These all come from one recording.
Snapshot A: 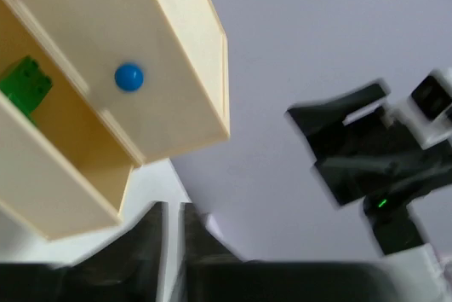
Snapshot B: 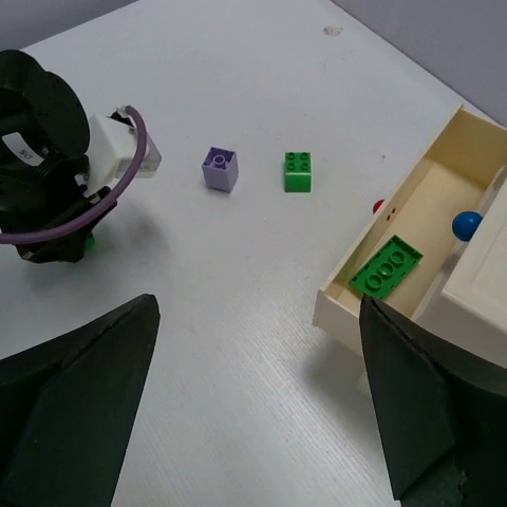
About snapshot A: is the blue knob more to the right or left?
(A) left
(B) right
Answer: (A)
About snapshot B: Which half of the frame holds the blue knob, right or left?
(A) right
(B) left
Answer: (A)
